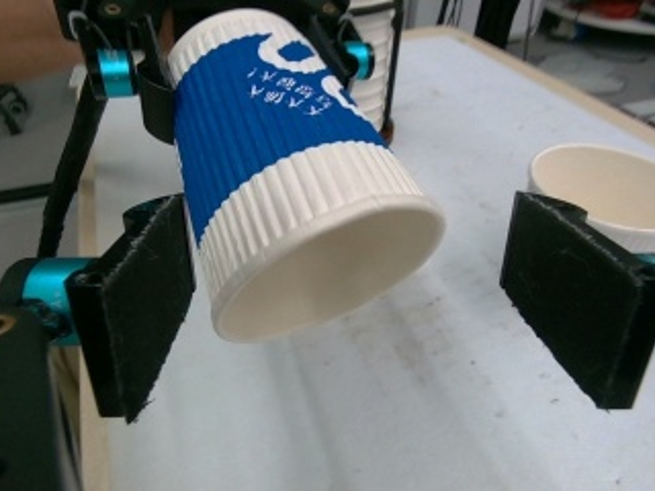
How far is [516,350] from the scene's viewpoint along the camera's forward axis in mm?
264

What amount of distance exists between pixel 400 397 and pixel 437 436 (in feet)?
0.087

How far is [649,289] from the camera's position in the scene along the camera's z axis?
68 mm

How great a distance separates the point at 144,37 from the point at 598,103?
524 millimetres

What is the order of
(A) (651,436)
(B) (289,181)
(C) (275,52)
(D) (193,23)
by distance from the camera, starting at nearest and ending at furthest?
(B) (289,181) < (C) (275,52) < (D) (193,23) < (A) (651,436)

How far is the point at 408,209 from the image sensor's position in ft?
0.349

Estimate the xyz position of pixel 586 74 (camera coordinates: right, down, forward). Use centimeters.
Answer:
(132.5, -87.6, 230.3)

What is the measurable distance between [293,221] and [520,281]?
54 millimetres

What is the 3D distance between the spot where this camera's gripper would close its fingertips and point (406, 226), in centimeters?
1.9

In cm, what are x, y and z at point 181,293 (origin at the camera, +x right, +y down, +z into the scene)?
(-3.4, 1.1, 10.1)

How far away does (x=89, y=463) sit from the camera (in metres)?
0.214

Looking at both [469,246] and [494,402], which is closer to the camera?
[494,402]

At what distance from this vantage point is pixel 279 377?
0.249 metres

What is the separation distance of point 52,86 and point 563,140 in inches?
88.53

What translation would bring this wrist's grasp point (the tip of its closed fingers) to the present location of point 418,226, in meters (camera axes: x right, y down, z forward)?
(0.018, -0.011, 0.003)

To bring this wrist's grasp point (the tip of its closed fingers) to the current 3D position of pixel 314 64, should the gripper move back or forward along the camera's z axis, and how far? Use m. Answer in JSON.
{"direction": "forward", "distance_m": 0.025}

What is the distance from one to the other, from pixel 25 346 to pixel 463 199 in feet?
1.161

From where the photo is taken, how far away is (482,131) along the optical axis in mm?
458

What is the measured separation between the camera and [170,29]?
0.596 ft

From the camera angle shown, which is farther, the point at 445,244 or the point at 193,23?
the point at 445,244

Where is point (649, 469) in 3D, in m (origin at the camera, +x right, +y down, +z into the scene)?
(0.154, 0.107, 0.217)

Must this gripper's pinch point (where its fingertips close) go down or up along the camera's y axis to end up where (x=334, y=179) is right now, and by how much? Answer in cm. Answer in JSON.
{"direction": "up", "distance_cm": 2.2}

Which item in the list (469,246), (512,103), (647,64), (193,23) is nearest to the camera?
(193,23)

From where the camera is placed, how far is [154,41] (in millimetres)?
145

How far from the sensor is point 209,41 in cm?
14.0

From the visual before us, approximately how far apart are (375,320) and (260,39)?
187mm

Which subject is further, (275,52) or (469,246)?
(469,246)
